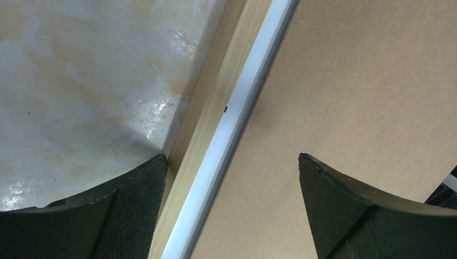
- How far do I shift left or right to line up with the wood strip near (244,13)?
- right 6 millimetres
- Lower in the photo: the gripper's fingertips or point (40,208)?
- point (40,208)
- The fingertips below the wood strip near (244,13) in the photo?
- yes
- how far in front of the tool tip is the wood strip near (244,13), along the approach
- roughly 38 millimetres
